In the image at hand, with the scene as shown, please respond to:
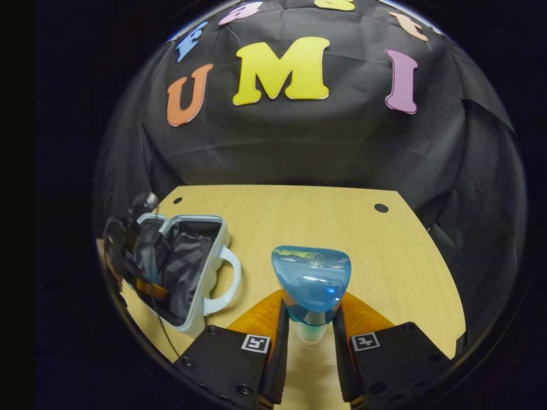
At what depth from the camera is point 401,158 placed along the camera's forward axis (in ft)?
2.120

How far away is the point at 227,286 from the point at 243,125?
2.065 ft

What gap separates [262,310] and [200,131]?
2.619 ft

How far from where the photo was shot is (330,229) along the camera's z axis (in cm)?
50.1

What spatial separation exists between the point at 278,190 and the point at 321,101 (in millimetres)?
412

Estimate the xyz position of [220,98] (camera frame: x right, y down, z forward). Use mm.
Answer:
(-229, -480, 616)

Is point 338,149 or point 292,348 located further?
point 338,149

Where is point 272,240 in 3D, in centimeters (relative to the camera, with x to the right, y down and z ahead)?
(-0.5, 10.3, 47.5)

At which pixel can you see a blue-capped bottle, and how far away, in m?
[310, 282], 0.079 m

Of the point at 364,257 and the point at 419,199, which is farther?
the point at 419,199

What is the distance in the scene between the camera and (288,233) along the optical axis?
0.496 metres

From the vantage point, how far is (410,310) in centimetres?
25.2

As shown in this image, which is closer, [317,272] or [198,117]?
[317,272]

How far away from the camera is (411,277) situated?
0.325 meters

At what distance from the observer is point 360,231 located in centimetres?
48.4

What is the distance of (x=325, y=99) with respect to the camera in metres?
0.556

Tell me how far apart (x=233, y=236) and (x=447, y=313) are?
600 millimetres

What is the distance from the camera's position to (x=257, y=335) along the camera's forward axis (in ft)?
0.231
